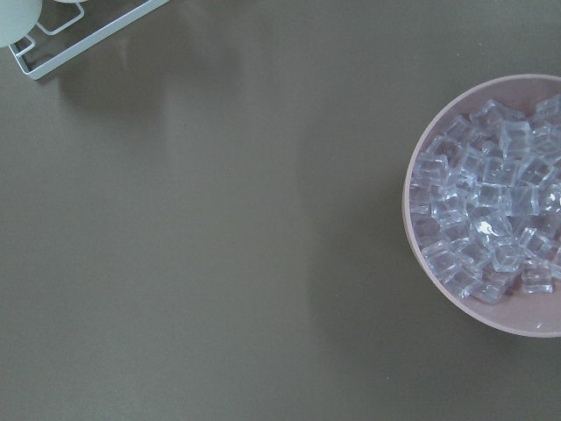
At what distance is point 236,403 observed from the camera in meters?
0.391

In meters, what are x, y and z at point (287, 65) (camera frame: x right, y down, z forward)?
(0.006, -0.151, 0.418)

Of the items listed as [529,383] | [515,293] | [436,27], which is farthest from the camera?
[436,27]

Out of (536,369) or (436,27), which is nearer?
(536,369)

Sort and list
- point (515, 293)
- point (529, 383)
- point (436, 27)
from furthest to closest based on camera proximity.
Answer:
point (436, 27), point (529, 383), point (515, 293)

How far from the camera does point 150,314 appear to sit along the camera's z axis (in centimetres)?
40.2

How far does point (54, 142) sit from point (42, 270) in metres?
0.131

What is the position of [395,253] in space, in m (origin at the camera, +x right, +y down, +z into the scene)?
(0.112, 0.039, 0.398)

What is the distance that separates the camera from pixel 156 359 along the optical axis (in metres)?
0.398

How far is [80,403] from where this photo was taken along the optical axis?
0.397 meters

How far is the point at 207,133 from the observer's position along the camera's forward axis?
41.5 centimetres

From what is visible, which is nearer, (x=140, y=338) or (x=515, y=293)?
(x=515, y=293)

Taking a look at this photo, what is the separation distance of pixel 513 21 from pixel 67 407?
0.589 meters

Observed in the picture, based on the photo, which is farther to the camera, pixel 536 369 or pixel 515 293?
pixel 536 369

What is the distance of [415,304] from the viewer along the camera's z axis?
1.287 ft

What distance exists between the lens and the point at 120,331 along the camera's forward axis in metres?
0.401

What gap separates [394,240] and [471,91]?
0.151 meters

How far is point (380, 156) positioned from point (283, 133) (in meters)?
0.100

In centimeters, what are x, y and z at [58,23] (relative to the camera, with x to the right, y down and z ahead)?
(-23.2, -19.8, 42.3)

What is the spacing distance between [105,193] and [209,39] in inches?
7.55

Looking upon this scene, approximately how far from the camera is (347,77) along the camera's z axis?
41.4 cm

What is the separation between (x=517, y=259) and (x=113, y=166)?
38.9 centimetres

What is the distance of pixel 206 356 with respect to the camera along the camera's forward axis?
0.396 m
